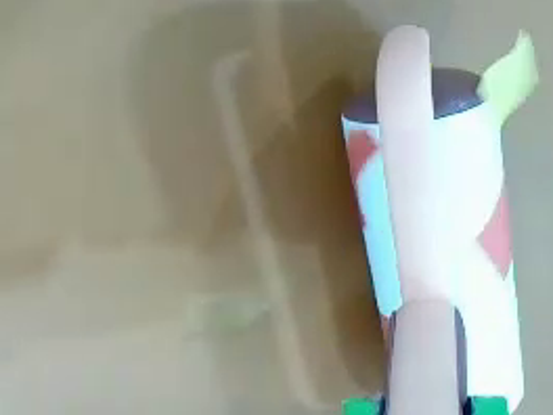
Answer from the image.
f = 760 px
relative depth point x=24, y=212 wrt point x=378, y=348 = -6.5 centimeters
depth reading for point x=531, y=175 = 25.4 centimeters
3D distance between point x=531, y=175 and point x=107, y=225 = 14.8 centimeters
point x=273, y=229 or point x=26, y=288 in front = Point x=26, y=288
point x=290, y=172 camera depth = 20.8 centimeters
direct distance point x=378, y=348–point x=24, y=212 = 12.1 centimeters
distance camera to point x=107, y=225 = 18.5 centimeters
